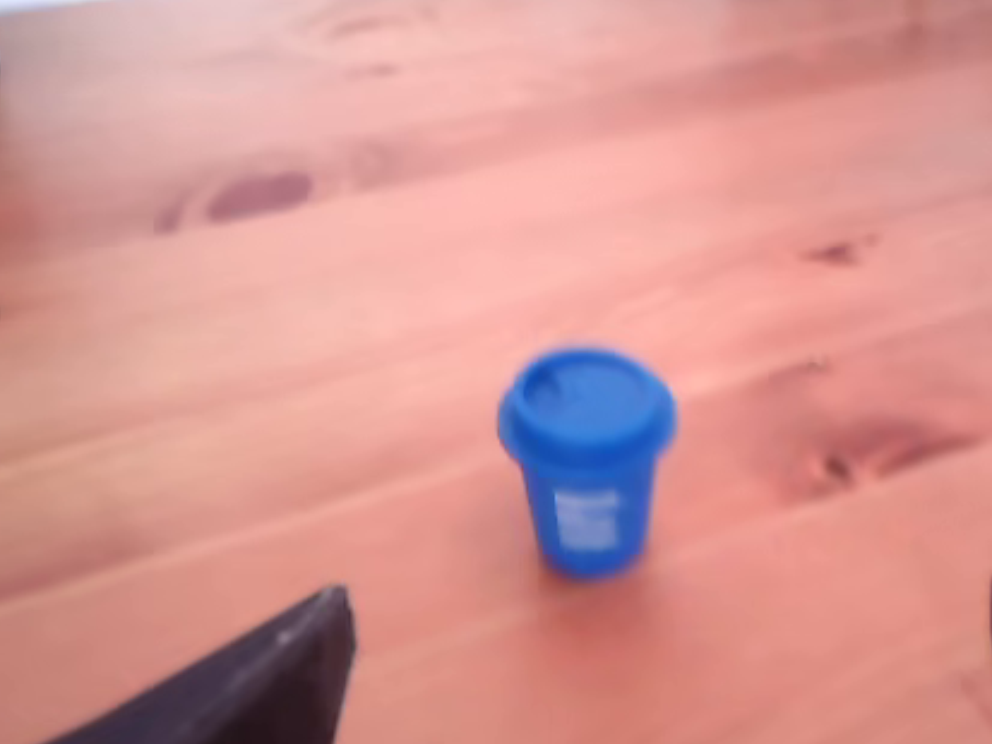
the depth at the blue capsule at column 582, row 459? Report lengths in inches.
8
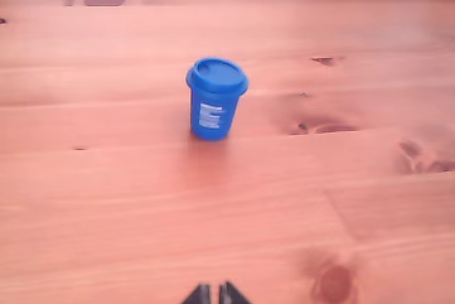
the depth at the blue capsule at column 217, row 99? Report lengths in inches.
13
